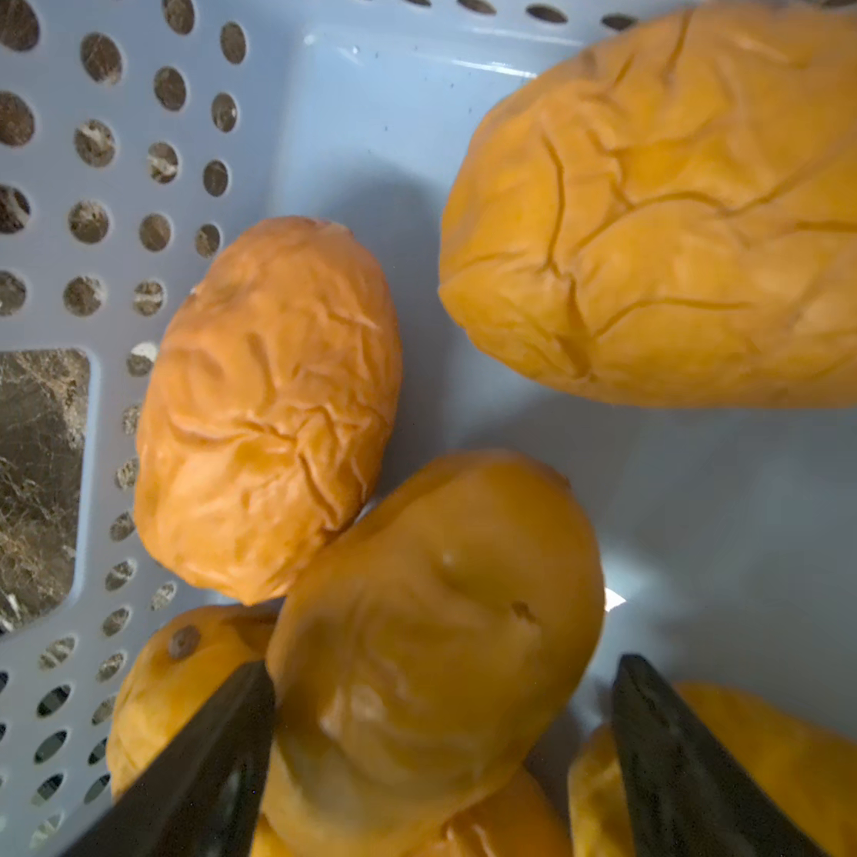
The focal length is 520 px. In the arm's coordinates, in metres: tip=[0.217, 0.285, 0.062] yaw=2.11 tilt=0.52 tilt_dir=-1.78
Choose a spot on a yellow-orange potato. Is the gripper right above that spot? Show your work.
Yellow-orange potato: pixel (440, 621)
Going straight down, the gripper lands at: (444, 687)
Offset right in the picture ≈ 0.003 m
Offset up in the picture ≈ 0.017 m
Picture right, in the arm's axes = (cos(yaw), sin(yaw)) = (cos(2.11), sin(2.11)) = (-0.513, 0.858)
Picture up, in the arm's axes = (-sin(yaw), cos(yaw)) = (-0.858, -0.513)
Move = offset right × picture right + offset up × picture up = 0.003 × (-0.513, 0.858) + 0.017 × (-0.858, -0.513) = (-0.016, -0.006) m
New position = tip + move = (0.217, 0.285) + (-0.016, -0.006) = (0.201, 0.279) m
Distance to move = √((-0.016)² + (-0.006)²) = 0.017 m
Lined up (within 0.02 m)? 0.017 < 0.02, so yes
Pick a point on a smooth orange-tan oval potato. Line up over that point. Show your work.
Smooth orange-tan oval potato: pixel (276, 378)
Going straight down, the gripper lands at: (444, 687)
Offset right in the picture ≈ -0.036 m
Offset up in the picture ≈ 0.052 m
Picture right, in the arm's axes = (cos(yaw), sin(yaw)) = (cos(2.11), sin(2.11)) = (-0.513, 0.858)
Picture up, in the arm's axes = (-sin(yaw), cos(yaw)) = (-0.858, -0.513)
Move = offset right × picture right + offset up × picture up = -0.036 × (-0.513, 0.858) + 0.052 × (-0.858, -0.513) = (-0.026, -0.058) m
New position = tip + move = (0.217, 0.285) + (-0.026, -0.058) = (0.191, 0.227) m
Distance to move = √((-0.026)² + (-0.058)²) = 0.064 m
Lined up before the move (within 0.02 m)? 0.064 ≥ 0.02, so no
